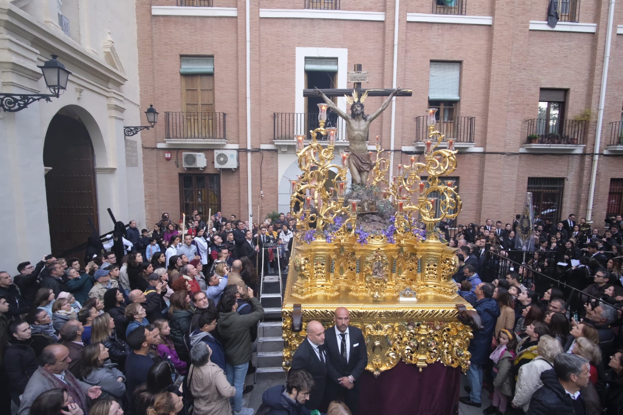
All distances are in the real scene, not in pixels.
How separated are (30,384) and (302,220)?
481 cm

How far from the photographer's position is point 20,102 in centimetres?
616

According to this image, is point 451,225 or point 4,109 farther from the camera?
point 451,225

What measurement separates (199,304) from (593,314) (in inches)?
183

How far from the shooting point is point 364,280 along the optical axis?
189 inches

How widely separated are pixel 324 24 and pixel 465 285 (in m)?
11.0

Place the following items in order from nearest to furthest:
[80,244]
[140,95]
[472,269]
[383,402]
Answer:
[383,402] < [472,269] < [80,244] < [140,95]

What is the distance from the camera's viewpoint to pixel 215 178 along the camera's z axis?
13.6 m

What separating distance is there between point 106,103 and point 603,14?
17.2m

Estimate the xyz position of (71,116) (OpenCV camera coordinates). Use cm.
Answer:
(-633, -241, 955)

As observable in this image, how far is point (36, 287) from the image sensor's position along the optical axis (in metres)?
5.36

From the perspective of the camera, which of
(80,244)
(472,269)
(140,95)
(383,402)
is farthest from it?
(140,95)

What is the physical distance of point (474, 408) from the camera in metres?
4.71

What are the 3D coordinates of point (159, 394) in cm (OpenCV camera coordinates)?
(-116, 143, 277)

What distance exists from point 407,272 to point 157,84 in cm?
1176

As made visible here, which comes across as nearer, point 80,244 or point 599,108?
point 80,244

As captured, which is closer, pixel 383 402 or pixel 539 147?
pixel 383 402

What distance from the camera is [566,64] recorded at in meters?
13.5

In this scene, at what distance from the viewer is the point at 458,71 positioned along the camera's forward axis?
1350 cm

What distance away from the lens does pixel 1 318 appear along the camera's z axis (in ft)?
12.7

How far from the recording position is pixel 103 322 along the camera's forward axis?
3488mm

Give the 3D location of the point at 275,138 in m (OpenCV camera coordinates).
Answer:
(-1.30, -2.53, 13.20)

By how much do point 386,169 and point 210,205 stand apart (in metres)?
7.93
